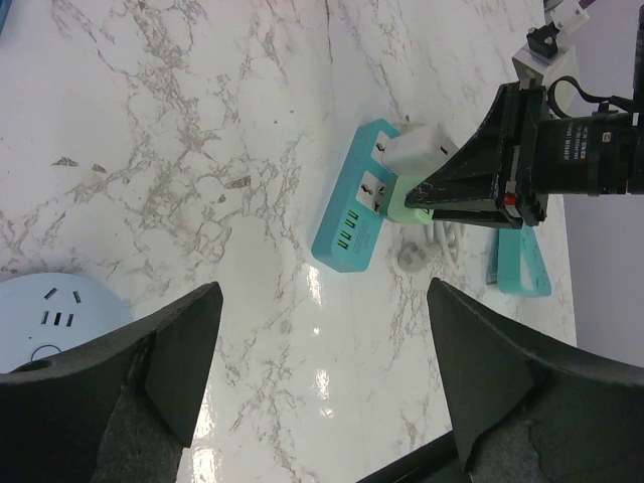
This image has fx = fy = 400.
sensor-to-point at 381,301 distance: 42.9 cm
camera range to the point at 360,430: 40.1 cm
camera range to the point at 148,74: 30.1 cm
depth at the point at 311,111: 39.1 cm
